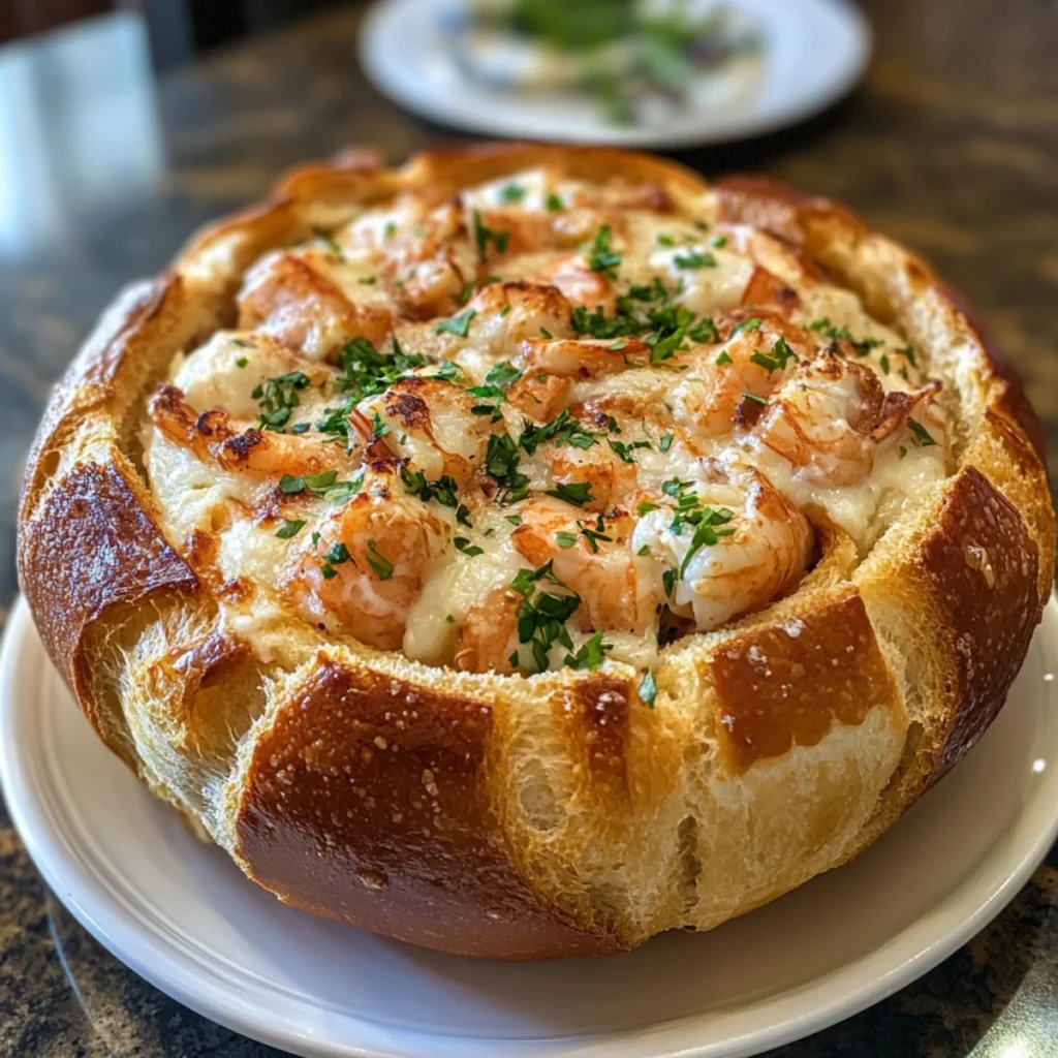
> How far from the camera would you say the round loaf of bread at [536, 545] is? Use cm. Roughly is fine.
It's roughly 38 cm from the lens.
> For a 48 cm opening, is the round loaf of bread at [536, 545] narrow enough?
Yes
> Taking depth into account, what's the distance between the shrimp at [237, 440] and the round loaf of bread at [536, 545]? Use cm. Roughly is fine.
Estimated: 7 cm.
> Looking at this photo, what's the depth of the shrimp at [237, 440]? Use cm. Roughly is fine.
Somewhere near 40 cm.
